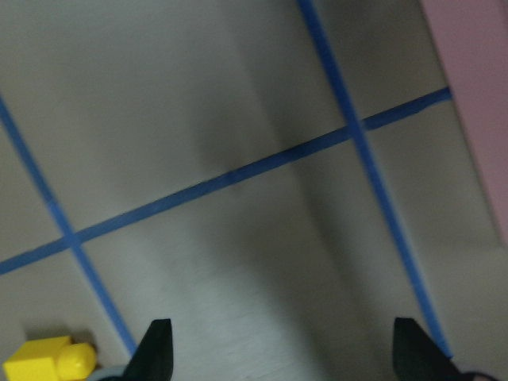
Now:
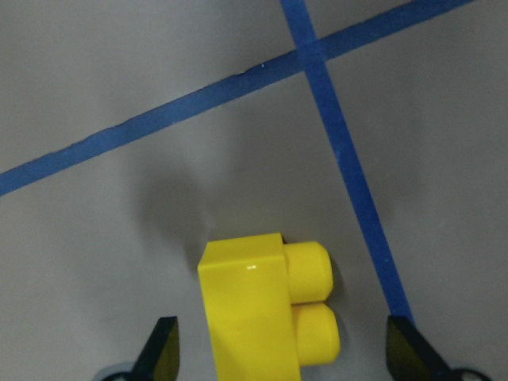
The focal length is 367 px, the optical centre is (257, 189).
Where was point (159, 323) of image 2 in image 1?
on the gripper
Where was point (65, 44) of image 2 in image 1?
out of view
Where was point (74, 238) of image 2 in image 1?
out of view
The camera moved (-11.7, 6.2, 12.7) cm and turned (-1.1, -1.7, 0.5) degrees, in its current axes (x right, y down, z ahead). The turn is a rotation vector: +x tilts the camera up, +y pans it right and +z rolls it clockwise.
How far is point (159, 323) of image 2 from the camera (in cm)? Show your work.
Same point in image 1: it moves with the camera, so can't triangulate
Depth: about 13.9 cm
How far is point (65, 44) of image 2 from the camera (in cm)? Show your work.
Same point in image 1: out of view, so can't triangulate
Depth: about 16.3 cm
